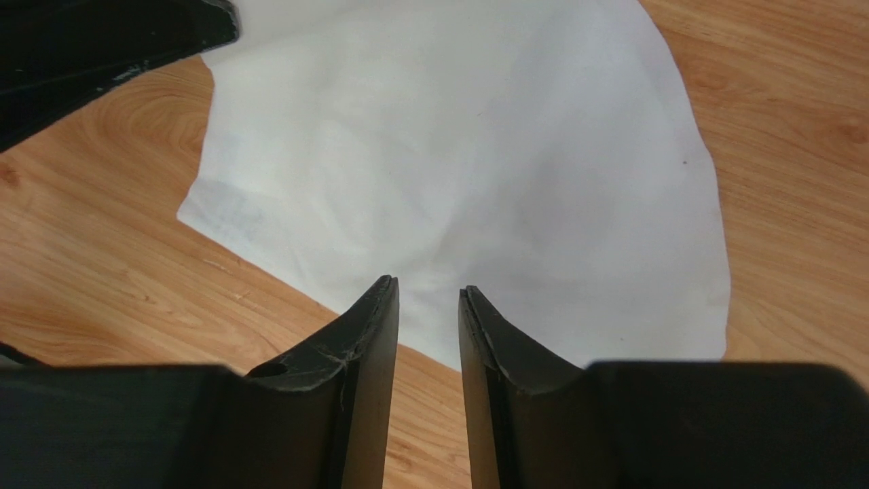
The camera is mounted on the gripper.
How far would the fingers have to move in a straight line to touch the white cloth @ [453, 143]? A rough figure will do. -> It's 6 cm.
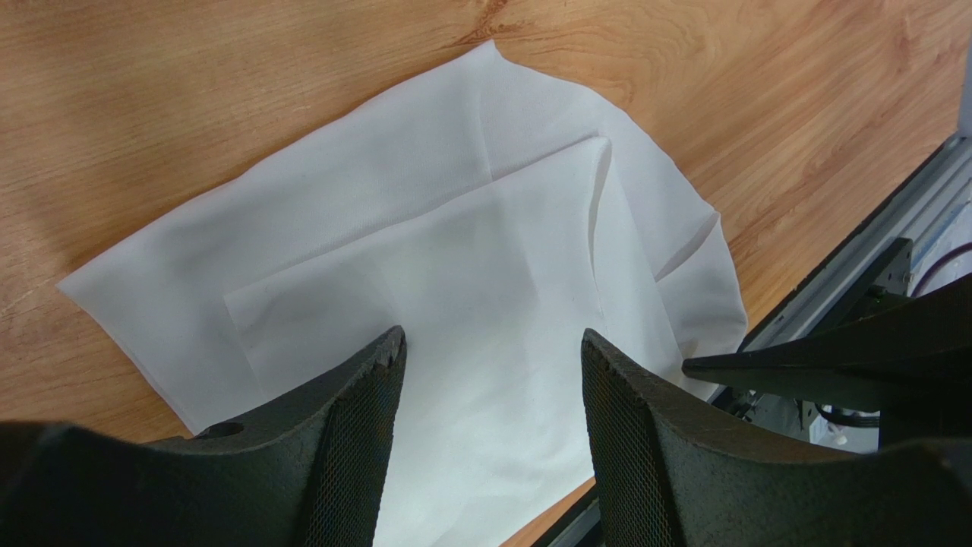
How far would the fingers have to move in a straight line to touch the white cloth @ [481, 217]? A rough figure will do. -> It's 4 cm.
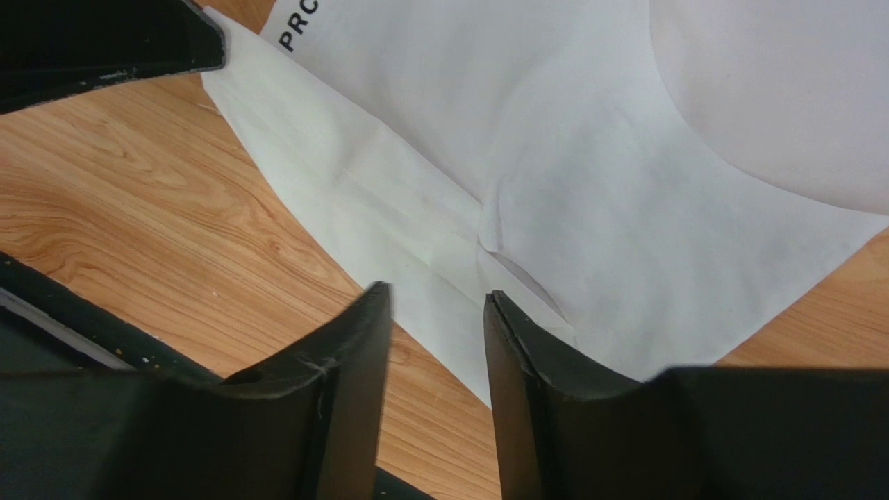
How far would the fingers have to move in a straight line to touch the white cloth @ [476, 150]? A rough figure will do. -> It's 6 cm.
